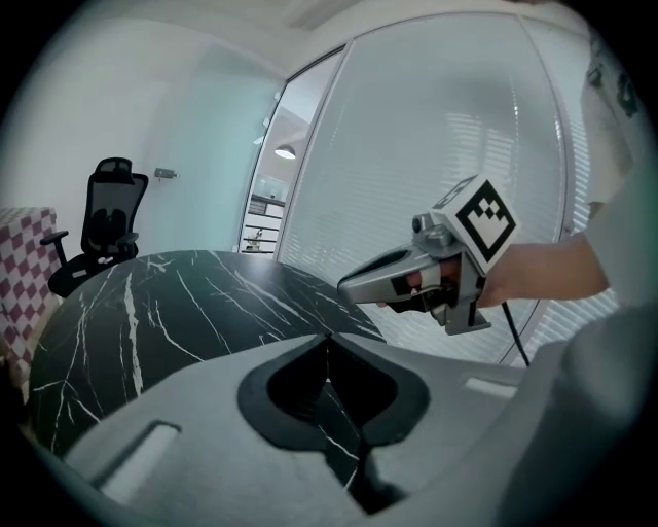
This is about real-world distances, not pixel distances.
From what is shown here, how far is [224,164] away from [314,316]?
1.649 metres

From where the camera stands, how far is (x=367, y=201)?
21.91 inches

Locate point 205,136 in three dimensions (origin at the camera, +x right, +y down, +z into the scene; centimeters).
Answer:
(-110.7, -111.1, 94.7)

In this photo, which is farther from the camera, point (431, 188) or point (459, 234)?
point (431, 188)

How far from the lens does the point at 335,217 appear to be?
655 millimetres

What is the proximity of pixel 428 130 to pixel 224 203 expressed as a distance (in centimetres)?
170.7

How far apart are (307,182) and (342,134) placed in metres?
0.303

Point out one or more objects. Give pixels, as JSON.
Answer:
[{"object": "marble", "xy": [154, 308]}]

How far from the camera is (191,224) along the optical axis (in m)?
1.196

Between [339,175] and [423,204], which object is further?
[339,175]

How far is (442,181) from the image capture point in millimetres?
385

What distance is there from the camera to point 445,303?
0.447ft

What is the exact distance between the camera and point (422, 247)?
152 millimetres

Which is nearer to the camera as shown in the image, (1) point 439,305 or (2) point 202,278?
(1) point 439,305

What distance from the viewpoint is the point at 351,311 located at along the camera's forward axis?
0.466 meters

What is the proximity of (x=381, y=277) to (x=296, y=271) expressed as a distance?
51.2 cm

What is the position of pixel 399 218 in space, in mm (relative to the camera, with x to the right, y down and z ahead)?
(235, -137, 481)

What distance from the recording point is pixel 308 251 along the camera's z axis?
76.3cm
